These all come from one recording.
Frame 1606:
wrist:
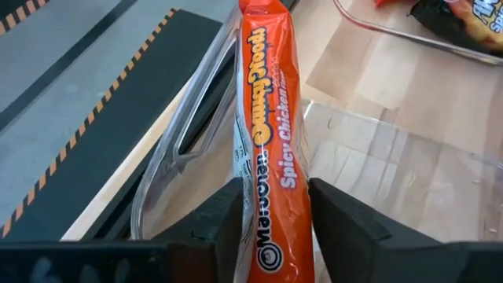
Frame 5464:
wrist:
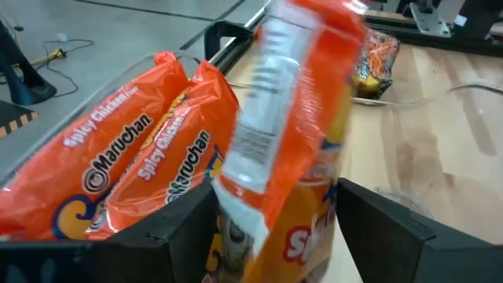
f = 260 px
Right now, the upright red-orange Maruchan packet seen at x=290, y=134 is 39mm from the gripper tips.
